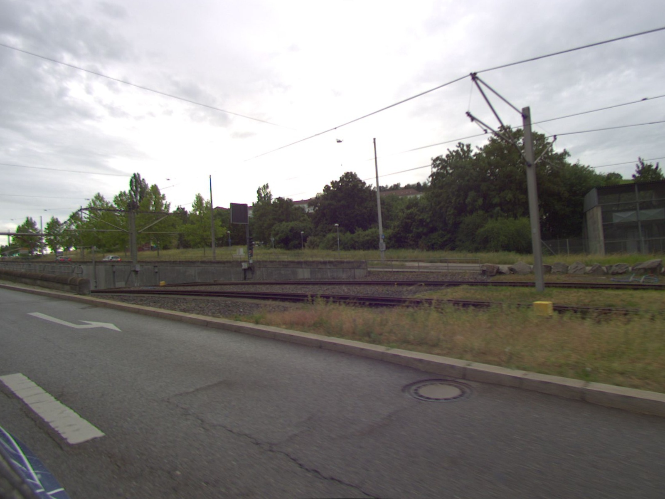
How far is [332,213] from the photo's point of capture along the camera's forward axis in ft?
220

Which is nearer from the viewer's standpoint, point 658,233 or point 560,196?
point 658,233

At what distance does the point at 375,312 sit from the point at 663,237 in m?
38.4

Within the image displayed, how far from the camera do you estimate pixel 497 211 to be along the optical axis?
44.1m

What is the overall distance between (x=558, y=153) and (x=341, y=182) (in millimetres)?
31403

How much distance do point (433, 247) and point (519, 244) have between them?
37.5 feet

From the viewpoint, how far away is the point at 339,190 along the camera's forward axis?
221ft

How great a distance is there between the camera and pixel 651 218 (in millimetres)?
36686

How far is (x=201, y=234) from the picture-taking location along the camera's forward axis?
63674 mm

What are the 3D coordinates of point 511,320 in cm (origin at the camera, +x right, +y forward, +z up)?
(335, 761, -129)

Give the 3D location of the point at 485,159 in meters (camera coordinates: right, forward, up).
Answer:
(17.22, 45.71, 9.78)

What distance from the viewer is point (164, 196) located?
249 feet

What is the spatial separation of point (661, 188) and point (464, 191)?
62.2 feet

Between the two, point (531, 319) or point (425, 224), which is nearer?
point (531, 319)

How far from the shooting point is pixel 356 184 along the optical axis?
64.6m

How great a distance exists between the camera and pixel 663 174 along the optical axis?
43.6 meters

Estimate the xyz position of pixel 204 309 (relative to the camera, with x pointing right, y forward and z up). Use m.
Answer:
(-3.66, 12.12, -1.67)

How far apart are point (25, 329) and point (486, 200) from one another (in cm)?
4548

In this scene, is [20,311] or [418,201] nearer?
[20,311]

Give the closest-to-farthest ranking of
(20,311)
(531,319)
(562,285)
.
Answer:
(531,319) < (20,311) < (562,285)

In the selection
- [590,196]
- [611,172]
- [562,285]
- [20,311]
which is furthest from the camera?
[611,172]

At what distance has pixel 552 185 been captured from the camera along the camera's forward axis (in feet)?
147

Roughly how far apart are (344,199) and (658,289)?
54.0m
